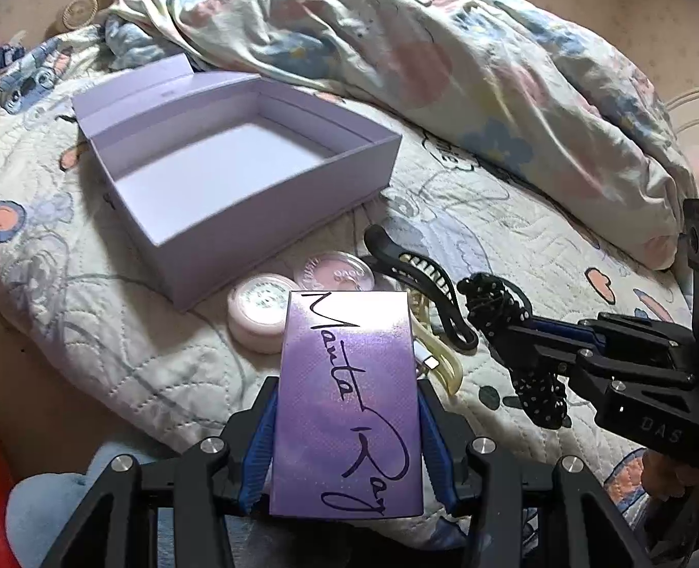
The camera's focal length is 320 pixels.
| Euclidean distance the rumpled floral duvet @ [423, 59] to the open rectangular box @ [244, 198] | 0.408 m. |
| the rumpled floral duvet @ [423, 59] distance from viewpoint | 0.386 m. |
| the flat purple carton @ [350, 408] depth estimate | 0.100 m. |
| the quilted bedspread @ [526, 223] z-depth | 0.353 m. |
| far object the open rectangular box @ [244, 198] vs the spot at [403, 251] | The spot at [403, 251]. |
